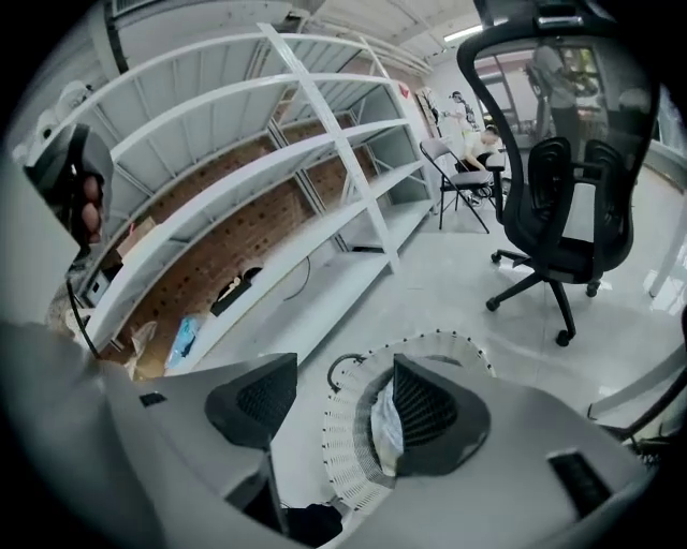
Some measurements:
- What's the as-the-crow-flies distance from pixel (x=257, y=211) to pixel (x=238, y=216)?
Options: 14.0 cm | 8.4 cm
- 14.0 cm
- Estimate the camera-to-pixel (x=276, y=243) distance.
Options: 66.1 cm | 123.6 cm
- 123.6 cm
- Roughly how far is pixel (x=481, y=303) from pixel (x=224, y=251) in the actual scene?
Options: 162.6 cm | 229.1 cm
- 162.6 cm
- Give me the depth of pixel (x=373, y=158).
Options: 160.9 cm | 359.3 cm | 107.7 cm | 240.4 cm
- 160.9 cm
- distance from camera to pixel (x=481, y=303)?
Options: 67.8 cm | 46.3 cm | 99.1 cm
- 67.8 cm
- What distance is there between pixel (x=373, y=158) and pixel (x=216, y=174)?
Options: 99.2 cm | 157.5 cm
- 157.5 cm
